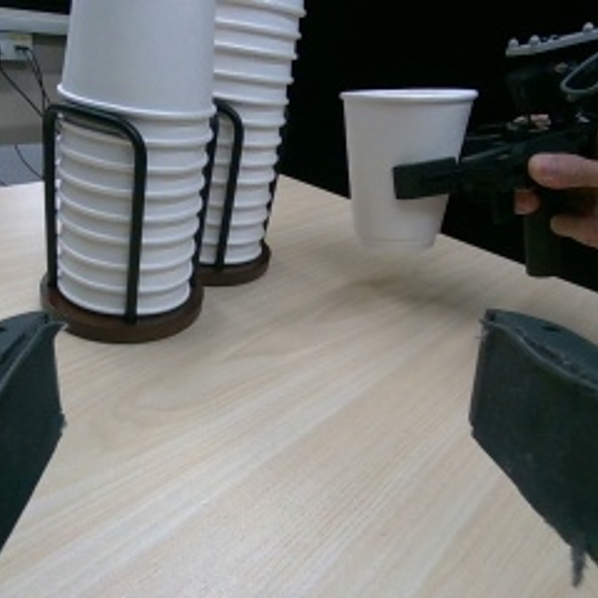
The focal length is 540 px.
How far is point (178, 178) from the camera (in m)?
0.280
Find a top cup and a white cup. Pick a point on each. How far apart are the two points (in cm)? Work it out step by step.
Top cup: pixel (138, 56), depth ≈ 24.7 cm
White cup: pixel (404, 123), depth ≈ 34.5 cm
Difference in the image plane ≈ 15.6 cm
Depth difference = 34.5 − 24.7 = 9.8 cm
Distance = √(difference in the image plane² + depth difference²) = √(15.6² + 9.8²) = 18.4 cm
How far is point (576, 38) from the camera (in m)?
0.325
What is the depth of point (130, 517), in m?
0.210
